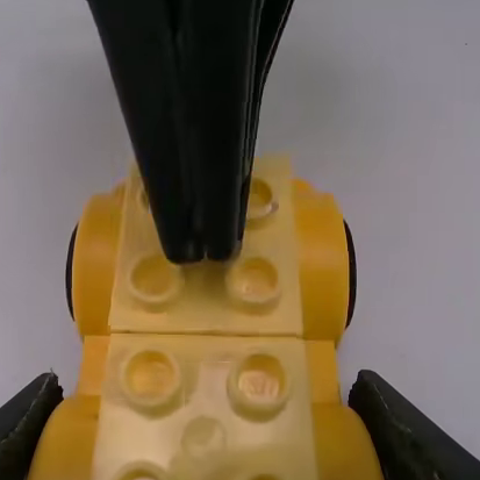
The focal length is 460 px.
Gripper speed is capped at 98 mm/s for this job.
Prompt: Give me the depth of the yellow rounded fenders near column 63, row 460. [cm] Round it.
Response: around 7 cm

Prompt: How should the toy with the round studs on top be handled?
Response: Grip gently and keep it level.

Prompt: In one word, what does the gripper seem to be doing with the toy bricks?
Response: Assembling

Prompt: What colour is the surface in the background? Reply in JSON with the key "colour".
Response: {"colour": "grey"}

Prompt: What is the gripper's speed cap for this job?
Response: 98 mm/s

